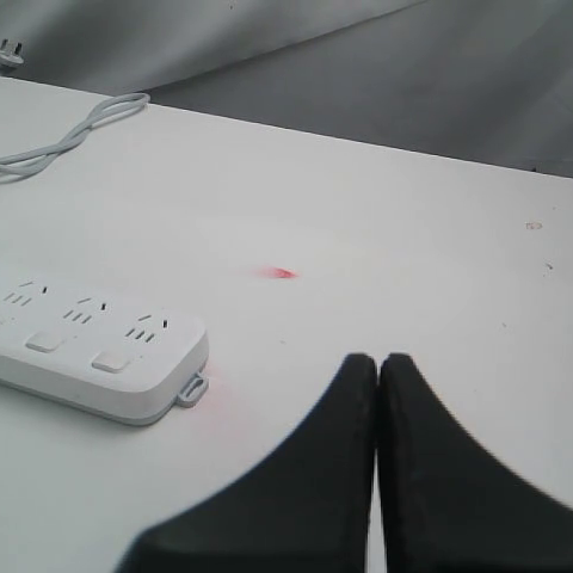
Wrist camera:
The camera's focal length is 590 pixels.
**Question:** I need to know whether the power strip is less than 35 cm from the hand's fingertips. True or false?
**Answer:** true

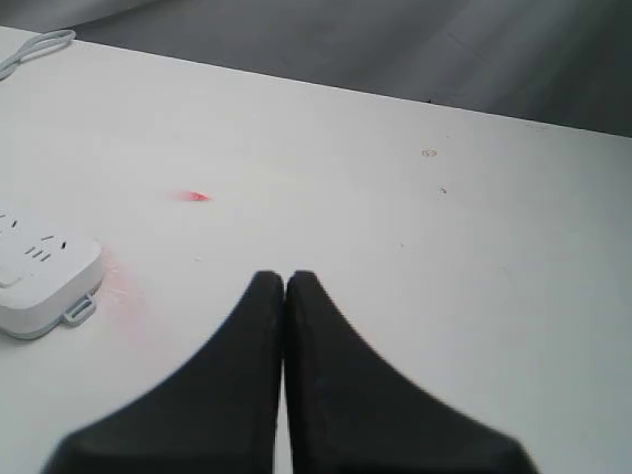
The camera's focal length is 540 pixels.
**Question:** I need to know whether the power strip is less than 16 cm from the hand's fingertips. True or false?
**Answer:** false

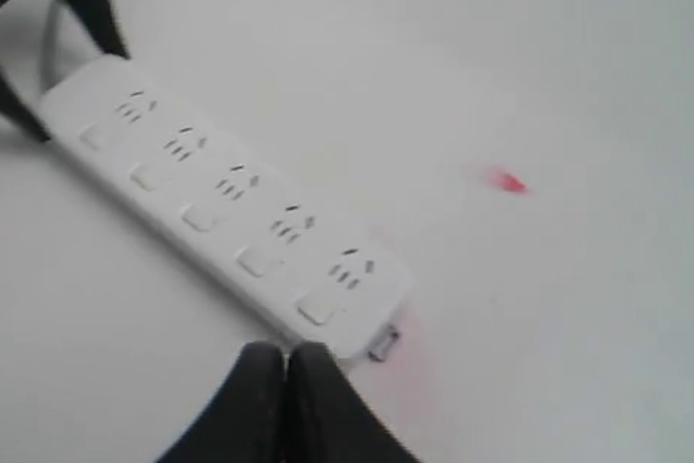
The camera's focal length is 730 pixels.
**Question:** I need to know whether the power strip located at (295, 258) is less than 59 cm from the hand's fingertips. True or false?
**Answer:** true

